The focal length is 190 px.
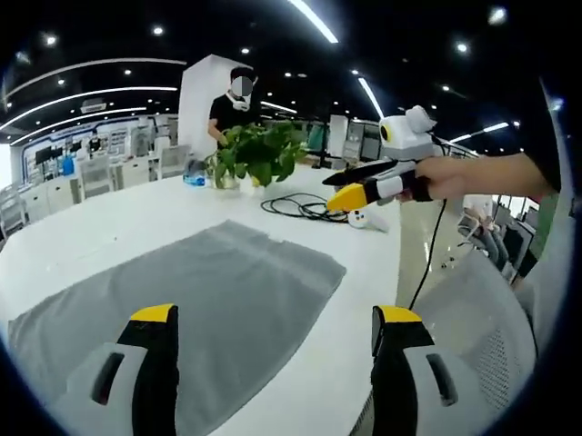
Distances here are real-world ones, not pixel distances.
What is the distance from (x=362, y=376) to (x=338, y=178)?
0.302 meters

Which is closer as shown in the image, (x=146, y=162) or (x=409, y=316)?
(x=409, y=316)

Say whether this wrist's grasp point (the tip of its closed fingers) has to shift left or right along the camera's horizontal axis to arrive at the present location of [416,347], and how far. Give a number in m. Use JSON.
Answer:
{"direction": "right", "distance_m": 0.061}

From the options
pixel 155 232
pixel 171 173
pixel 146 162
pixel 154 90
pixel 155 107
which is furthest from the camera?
pixel 155 107

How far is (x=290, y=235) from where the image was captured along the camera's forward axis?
479 mm

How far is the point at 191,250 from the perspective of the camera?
375mm

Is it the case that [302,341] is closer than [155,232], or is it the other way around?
[302,341]

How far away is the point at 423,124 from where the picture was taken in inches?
7.01

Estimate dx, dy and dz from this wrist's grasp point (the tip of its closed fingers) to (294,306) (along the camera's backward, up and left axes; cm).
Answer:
(-14.6, -7.8, -1.9)

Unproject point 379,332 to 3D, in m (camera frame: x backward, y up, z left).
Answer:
(-0.078, -0.058, -0.050)

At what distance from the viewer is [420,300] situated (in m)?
1.297

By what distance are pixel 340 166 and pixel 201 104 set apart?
2.692 metres

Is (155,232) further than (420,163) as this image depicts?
Yes

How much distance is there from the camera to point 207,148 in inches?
111.28

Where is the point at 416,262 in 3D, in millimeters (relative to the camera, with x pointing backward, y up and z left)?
(-1850, -495, -1570)

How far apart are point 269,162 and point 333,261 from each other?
396 millimetres

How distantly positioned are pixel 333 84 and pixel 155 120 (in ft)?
17.329

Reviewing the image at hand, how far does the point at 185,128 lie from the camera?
305.7cm

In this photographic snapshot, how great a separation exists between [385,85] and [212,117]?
412.4 cm

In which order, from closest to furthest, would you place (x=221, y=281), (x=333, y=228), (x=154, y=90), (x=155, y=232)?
1. (x=221, y=281)
2. (x=155, y=232)
3. (x=333, y=228)
4. (x=154, y=90)

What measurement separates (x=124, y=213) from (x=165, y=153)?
2285 mm

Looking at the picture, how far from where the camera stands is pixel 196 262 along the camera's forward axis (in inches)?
13.33

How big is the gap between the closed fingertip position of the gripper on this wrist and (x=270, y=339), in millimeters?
134

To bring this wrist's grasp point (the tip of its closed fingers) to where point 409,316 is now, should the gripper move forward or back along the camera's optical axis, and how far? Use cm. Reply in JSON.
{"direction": "back", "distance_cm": 4.3}

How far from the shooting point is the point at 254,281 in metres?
0.315

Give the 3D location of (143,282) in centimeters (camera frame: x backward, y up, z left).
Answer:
(-25.9, -10.8, 24.5)

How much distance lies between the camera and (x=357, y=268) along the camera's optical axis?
0.371 m
